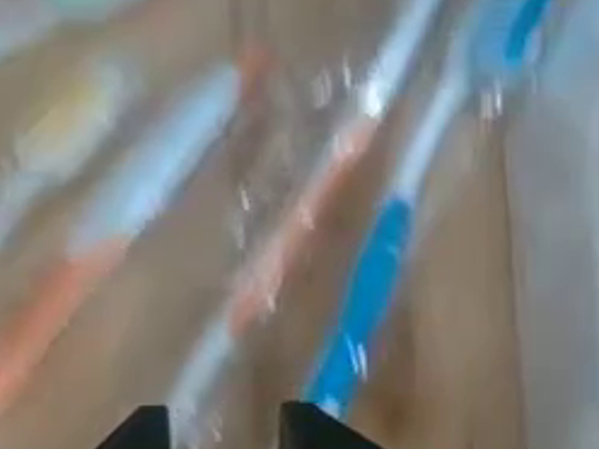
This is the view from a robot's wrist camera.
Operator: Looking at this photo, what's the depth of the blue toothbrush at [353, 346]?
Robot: 0.190 m
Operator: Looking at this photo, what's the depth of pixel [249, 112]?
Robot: 0.200 m
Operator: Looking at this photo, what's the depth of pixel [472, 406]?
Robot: 0.190 m
